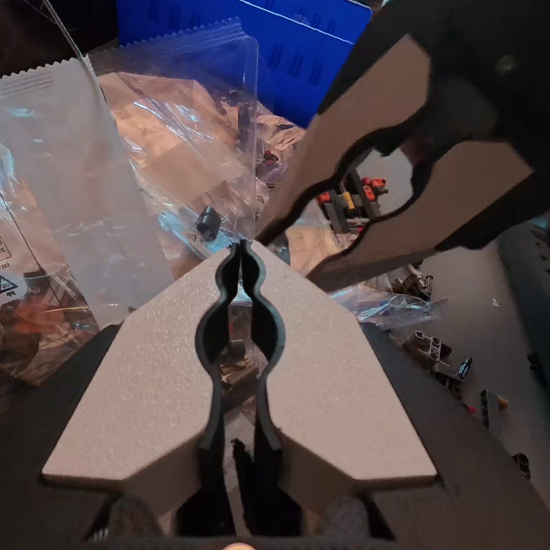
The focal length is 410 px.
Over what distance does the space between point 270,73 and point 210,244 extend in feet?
0.938

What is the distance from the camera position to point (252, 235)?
0.296m

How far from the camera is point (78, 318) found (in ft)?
0.659

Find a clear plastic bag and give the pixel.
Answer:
(93, 181)

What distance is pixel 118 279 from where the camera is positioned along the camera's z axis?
0.564ft

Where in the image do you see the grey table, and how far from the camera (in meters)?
(487, 328), 0.349 meters

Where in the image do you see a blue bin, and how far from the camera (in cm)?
[245, 12], 42.1 cm

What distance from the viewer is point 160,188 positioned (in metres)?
0.269

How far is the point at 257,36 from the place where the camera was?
17.13 inches

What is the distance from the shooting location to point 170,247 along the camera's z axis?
244mm

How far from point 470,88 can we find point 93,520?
0.176 meters

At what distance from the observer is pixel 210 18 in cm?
43.1

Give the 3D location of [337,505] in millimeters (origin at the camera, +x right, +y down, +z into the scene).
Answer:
(8, 34, 59)

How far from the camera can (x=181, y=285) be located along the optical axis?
107mm

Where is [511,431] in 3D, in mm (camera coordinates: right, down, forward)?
(152, 103, 280)
